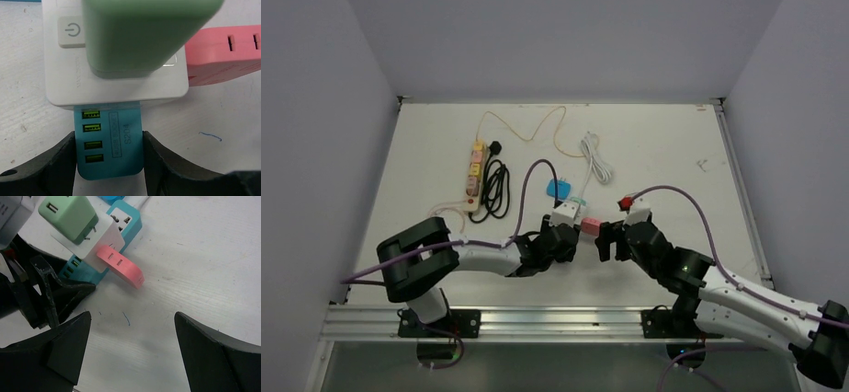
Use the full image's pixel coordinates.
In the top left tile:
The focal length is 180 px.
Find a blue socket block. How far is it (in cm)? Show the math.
Position in the image: (109, 144)
Edges: (76, 143), (142, 138)
Size in the image = √((142 - 76)² + (143 - 138)²) = 66 px
True size ≈ 4.8 cm
Depth = focal length · true size / size in the image = 180 · 4.8 / 66 = 13.1 cm
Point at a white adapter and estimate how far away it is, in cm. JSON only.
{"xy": [109, 89], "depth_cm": 7.2}
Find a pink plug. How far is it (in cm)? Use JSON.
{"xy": [224, 57], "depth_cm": 8.1}
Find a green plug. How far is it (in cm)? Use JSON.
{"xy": [146, 34], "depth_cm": 4.4}
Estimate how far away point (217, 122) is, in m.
0.17
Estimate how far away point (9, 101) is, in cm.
15.4
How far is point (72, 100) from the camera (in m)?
0.07
